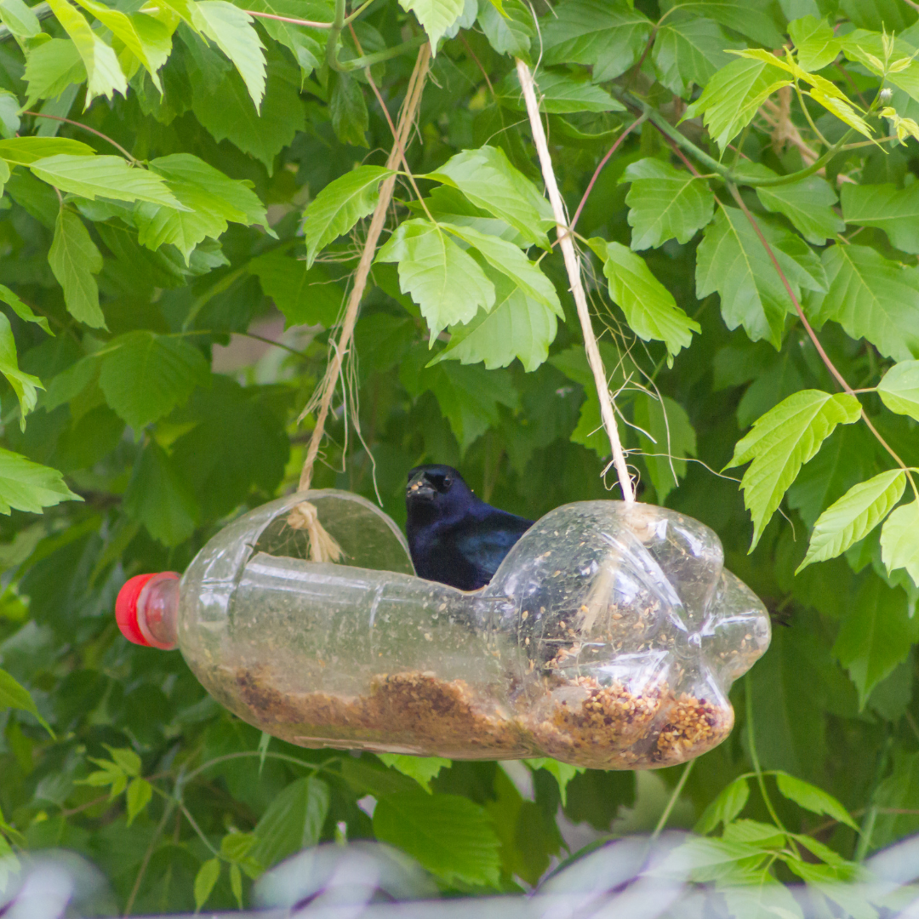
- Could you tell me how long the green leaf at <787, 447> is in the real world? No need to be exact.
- 76 mm
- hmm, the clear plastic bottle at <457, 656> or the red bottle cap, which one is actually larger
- the clear plastic bottle
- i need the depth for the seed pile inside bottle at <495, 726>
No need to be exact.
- 665 mm
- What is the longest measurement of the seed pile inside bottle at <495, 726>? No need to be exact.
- 221 mm
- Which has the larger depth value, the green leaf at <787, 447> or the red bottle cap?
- the red bottle cap
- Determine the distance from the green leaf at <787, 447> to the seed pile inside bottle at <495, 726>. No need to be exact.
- 177 mm
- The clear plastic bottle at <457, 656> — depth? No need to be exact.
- 675 mm
